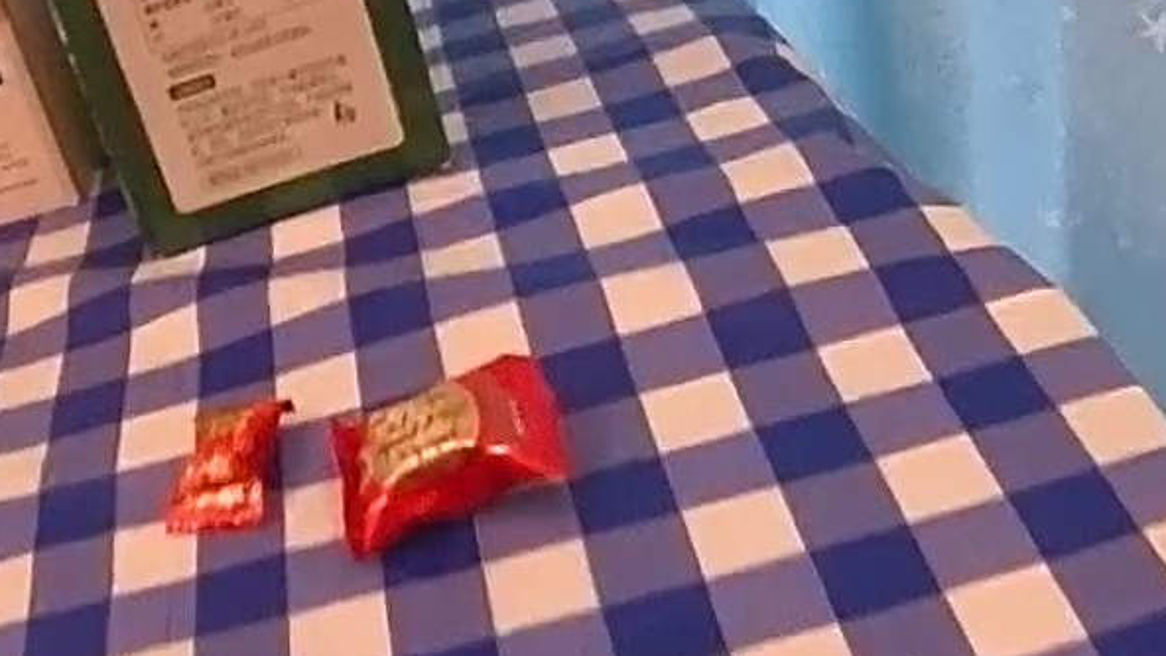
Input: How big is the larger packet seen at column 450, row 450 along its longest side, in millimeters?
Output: I'd say 65mm.
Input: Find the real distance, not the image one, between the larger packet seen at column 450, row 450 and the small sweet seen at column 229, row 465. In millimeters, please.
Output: It's about 77mm.
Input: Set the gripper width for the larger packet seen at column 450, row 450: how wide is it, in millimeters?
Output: Best guess: 37mm.
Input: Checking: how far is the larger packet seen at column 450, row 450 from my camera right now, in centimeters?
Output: It's roughly 40.0cm from the lens.
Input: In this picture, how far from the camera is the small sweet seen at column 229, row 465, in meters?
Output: About 0.437m.
